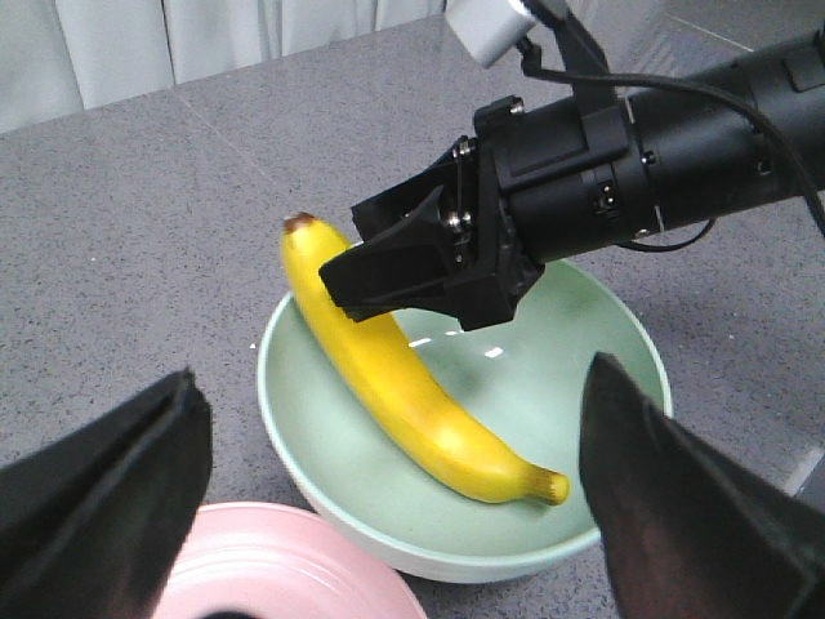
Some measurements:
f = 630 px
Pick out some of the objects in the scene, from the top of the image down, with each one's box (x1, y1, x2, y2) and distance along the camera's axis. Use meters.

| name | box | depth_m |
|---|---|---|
| light green bowl | [258, 262, 672, 583] | 0.375 |
| pink bowl | [153, 503, 425, 619] | 0.313 |

